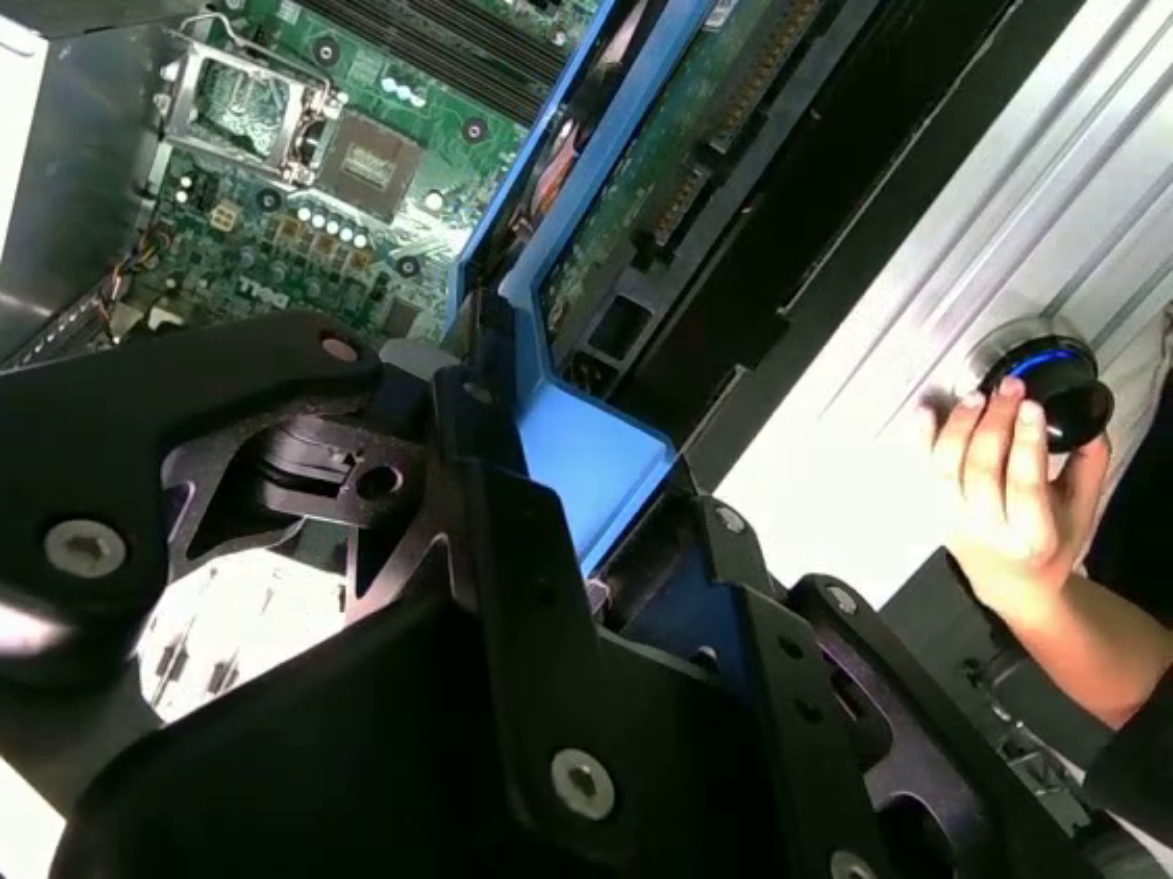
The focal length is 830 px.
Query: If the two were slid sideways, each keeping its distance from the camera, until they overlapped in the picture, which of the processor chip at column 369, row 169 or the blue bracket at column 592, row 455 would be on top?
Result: The blue bracket.
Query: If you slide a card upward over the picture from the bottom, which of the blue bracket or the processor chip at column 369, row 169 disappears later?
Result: The processor chip.
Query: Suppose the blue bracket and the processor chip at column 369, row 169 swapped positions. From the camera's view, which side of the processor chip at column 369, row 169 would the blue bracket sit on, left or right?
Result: Left.
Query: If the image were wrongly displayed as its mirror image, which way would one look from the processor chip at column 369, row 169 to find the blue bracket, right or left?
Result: Left.
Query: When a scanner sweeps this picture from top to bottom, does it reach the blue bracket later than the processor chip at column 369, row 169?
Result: Yes.
